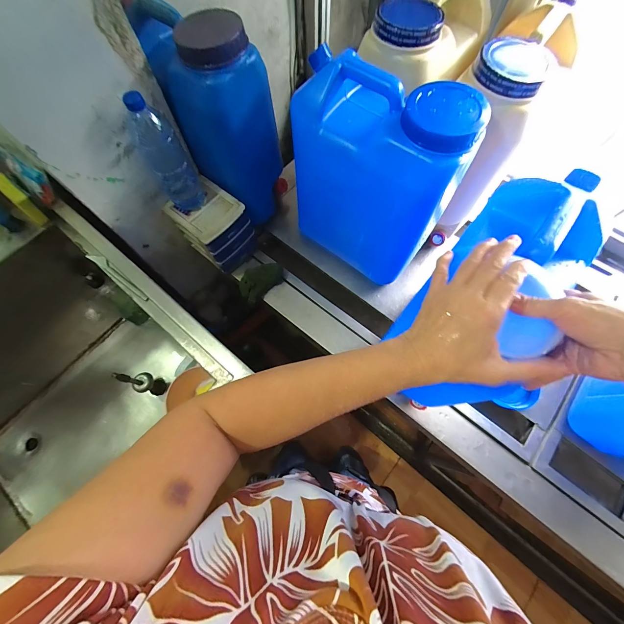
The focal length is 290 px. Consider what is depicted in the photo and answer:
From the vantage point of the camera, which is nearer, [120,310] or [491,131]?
[491,131]

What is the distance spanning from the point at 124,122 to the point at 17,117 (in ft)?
0.536

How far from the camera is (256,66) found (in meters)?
0.560

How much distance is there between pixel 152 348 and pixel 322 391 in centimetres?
83.4

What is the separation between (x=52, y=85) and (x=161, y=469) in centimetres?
58.5

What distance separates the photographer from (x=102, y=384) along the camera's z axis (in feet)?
2.999

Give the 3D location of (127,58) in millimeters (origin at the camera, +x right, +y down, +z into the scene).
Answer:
(-315, -434, 497)

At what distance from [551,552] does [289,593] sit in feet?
5.436

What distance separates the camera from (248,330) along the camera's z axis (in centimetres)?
126.2

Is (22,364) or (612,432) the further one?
(22,364)

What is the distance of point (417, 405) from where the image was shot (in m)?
0.648

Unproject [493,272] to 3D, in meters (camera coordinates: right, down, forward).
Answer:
(0.171, -0.037, 0.273)

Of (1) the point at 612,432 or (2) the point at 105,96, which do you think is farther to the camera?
(1) the point at 612,432

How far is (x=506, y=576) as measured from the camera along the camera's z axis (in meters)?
1.148

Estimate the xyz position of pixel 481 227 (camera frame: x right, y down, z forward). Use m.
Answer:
(0.252, -0.127, 0.433)

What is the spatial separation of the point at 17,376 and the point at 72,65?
78.9 centimetres

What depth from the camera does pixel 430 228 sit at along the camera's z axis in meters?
0.642

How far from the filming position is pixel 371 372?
0.274m

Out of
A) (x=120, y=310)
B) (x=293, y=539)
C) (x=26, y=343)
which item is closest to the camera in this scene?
(x=293, y=539)

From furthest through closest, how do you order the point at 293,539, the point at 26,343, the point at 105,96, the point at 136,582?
the point at 26,343 → the point at 105,96 → the point at 293,539 → the point at 136,582

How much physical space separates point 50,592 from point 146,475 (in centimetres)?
7.0

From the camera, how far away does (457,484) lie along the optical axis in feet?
4.243

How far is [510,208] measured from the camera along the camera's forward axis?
413 millimetres
